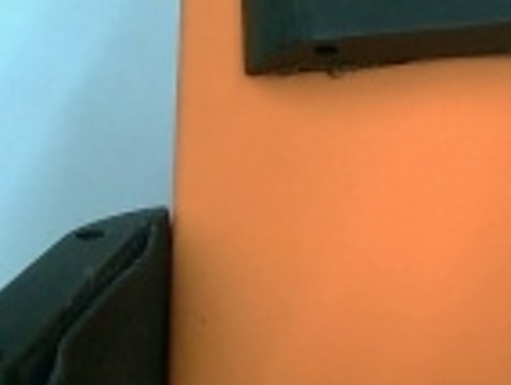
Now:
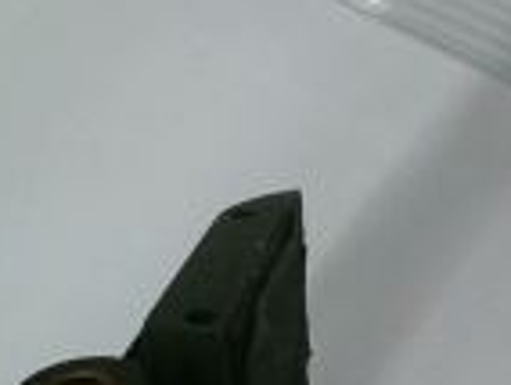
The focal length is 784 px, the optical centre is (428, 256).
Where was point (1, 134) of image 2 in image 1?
out of view
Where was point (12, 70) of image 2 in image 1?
out of view
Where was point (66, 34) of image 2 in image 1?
out of view
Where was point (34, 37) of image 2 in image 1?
out of view
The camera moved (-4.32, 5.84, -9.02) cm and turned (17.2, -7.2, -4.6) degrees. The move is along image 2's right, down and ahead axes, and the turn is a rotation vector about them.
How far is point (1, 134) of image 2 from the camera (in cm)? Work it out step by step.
Match in image 1: out of view, so can't triangulate
Depth ≈ 30.9 cm
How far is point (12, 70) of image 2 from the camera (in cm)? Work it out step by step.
Match in image 1: out of view, so can't triangulate
Depth ≈ 32.3 cm
